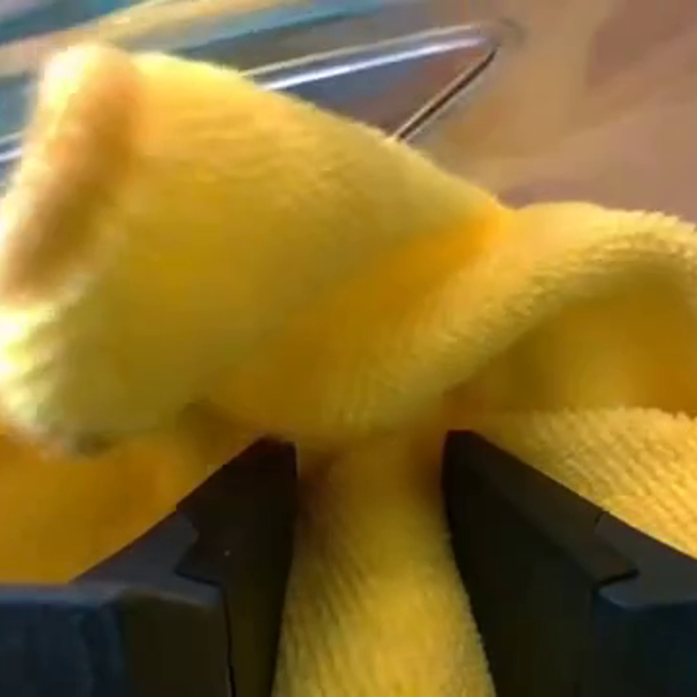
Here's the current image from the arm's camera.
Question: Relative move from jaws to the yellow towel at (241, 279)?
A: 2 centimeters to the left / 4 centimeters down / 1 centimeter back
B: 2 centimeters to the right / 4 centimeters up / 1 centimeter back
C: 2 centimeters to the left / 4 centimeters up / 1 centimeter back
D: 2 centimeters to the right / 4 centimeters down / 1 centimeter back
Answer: C: 2 centimeters to the left / 4 centimeters up / 1 centimeter back

